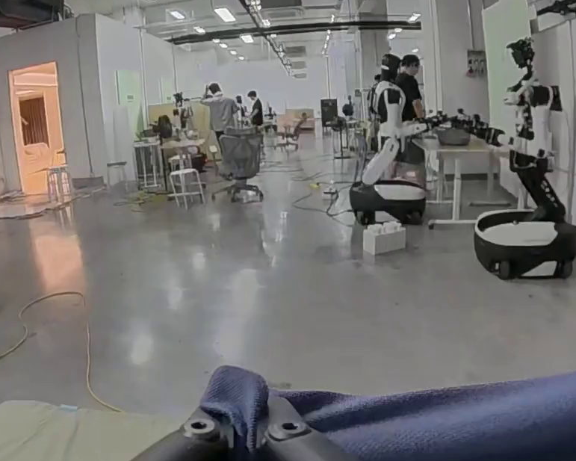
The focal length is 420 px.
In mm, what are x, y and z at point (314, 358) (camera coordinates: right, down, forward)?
(132, 599, 1945)

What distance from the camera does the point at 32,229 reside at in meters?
4.485

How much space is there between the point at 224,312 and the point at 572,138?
2.956 meters

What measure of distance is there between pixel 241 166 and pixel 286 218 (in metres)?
1.017

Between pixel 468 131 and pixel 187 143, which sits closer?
pixel 468 131

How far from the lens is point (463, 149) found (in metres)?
3.561

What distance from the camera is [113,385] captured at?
1723 mm

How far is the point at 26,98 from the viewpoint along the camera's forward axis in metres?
6.304

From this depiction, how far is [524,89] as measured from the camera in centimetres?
228.3

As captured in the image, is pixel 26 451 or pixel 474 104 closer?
pixel 26 451

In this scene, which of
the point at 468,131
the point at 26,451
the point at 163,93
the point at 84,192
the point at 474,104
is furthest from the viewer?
the point at 163,93

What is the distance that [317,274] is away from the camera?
2933 millimetres

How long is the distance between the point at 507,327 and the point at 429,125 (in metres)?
2.049

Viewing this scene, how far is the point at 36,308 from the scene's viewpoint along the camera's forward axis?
2457 millimetres

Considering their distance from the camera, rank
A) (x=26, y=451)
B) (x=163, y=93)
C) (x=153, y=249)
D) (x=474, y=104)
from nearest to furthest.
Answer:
(x=26, y=451), (x=153, y=249), (x=474, y=104), (x=163, y=93)

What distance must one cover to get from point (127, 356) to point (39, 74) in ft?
20.958

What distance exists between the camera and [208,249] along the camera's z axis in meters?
3.606

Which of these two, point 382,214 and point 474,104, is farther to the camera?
point 474,104

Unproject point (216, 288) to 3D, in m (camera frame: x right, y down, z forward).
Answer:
(-0.474, 0.386, 2.793)

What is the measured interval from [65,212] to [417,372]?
16.556 feet

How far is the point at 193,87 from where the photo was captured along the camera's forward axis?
704.8cm

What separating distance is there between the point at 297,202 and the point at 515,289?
2985 millimetres

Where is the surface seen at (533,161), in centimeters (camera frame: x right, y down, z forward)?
(155.7, -42.1, 240.6)
